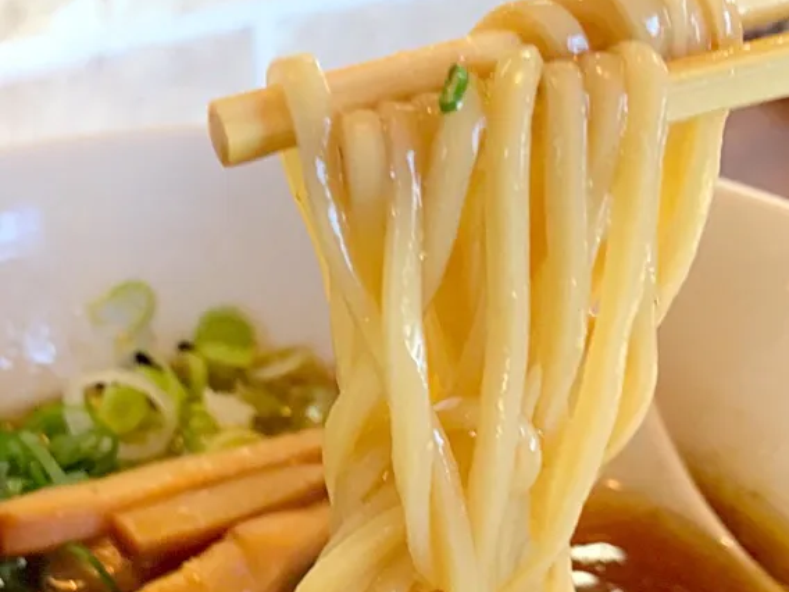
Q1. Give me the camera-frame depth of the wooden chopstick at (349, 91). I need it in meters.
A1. 0.181

